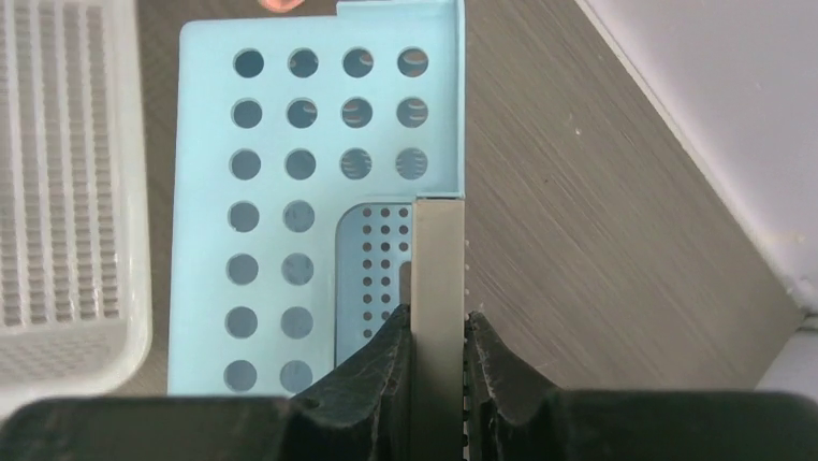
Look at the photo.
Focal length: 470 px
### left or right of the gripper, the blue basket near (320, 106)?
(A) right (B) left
(B)

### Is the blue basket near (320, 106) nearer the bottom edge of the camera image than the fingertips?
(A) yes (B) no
(B)

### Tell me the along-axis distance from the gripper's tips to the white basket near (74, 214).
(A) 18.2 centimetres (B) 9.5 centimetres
(A)

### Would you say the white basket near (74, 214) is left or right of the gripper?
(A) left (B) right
(A)

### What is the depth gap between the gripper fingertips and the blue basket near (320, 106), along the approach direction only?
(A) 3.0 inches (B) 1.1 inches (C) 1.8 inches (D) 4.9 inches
(C)

